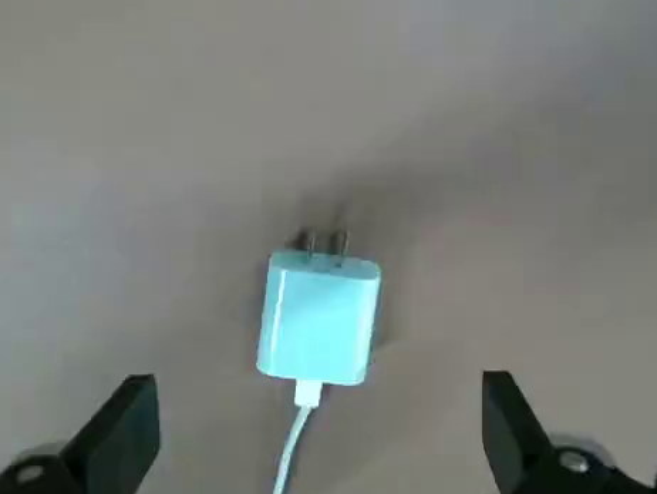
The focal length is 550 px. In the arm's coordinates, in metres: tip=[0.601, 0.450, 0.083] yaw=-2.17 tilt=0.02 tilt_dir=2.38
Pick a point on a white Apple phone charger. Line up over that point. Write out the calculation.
White Apple phone charger: pixel (320, 315)
Where the gripper would land: (332, 312)
Gap right in the picture ≈ -0.004 m
Gap up in the picture ≈ -0.001 m
Picture right, in the arm's axes = (cos(yaw), sin(yaw)) = (cos(-2.17), sin(-2.17)) = (-0.564, -0.826)
Picture up, in the arm's axes = (-sin(yaw), cos(yaw)) = (0.826, -0.564)
Move = gap right · picture right + gap up · picture up = -0.004 · (-0.564, -0.826) + (-0.001) · (0.826, -0.564) = (0.001, 0.004) m
Target = tip + move = (0.601, 0.450) + (0.001, 0.004) = (0.602, 0.454) m
Distance to move = √(0.001² + 0.004²) = 0.004 m
Lined up already (within 0.02 m)? 0.004 < 0.02, so yes
